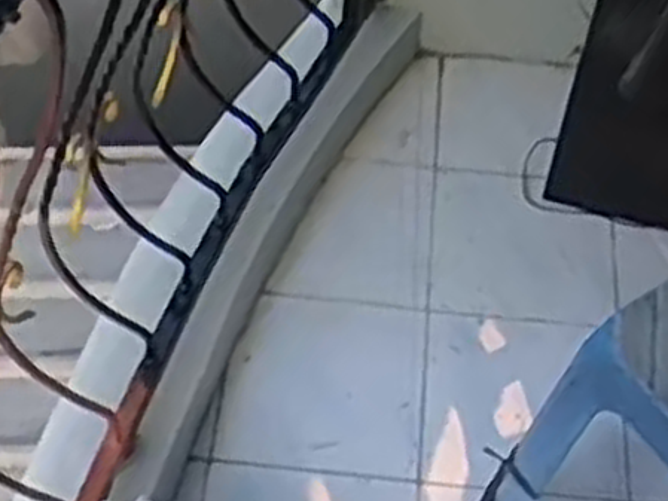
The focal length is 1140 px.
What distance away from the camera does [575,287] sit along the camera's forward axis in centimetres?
182.2

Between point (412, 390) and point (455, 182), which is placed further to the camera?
point (455, 182)

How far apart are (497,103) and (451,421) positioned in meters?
0.623

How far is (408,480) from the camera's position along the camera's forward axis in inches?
62.82

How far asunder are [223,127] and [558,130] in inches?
23.14

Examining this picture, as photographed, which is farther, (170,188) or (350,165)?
(350,165)

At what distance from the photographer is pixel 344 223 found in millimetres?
1833

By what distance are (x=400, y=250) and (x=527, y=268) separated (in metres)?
0.208

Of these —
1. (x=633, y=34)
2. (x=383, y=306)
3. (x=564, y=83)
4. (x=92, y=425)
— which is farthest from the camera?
(x=564, y=83)

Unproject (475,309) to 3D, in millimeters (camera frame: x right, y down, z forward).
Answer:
(221, 93, 1774)

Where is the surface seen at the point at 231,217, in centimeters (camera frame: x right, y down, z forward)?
(-15.0, -4.7, 167.6)

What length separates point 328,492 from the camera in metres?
1.589

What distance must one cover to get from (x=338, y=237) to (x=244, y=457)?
403 millimetres

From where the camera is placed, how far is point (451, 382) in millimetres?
1695

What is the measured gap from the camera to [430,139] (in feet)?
6.440

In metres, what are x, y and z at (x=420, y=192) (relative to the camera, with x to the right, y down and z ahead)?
(0.144, -0.096, 1.904)

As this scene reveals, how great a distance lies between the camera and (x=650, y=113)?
1.710 m

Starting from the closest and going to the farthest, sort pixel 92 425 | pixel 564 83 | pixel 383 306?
pixel 92 425 → pixel 383 306 → pixel 564 83

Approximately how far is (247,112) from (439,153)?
396mm

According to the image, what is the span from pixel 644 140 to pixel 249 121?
0.616 meters

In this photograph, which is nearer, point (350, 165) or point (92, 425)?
point (92, 425)

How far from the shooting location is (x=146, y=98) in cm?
151.2

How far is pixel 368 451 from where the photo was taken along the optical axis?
1630mm
